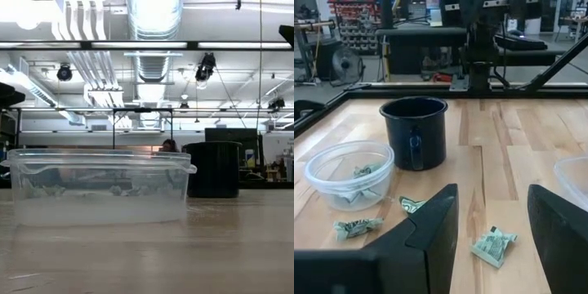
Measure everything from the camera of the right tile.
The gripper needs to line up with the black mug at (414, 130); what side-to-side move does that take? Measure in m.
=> Maybe 0.093 m left.
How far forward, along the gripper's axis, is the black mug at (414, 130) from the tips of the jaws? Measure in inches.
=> Around 10.9 in to go.
